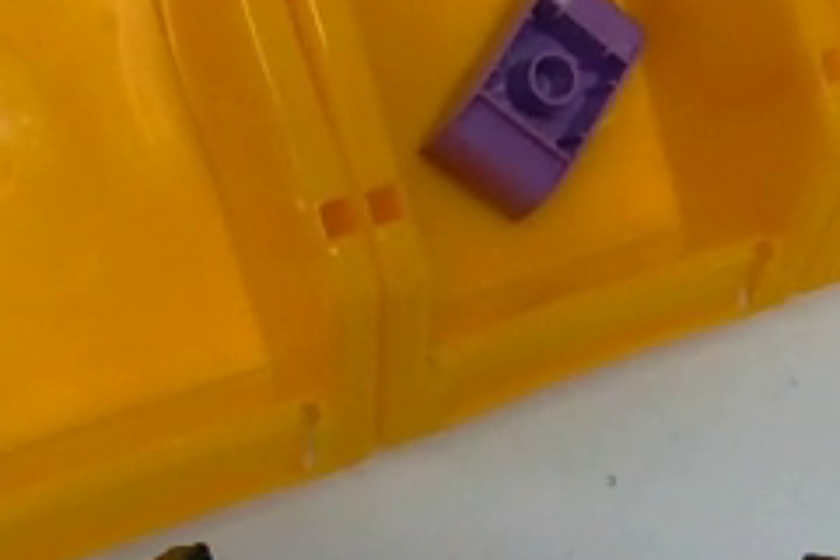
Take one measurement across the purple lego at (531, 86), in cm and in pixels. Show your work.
Physical size: about 3.0 cm
Endpoints: (492, 61), (592, 125)
Size in pixels = sqrt((592 - 492)^2 + (125 - 61)^2) = 119 px
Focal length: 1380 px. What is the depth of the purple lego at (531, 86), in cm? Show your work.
Distance from the camera = focal length * physical size / size in pixels = 1380 * 3.0 / 119 = 34.8 cm
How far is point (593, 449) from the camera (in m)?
0.378
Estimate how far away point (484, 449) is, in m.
0.365
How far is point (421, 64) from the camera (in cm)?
34.9
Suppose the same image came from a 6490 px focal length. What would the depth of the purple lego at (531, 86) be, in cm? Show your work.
Distance from the camera = focal length * physical size / size in pixels = 6490 * 3.0 / 119 = 163.6 cm
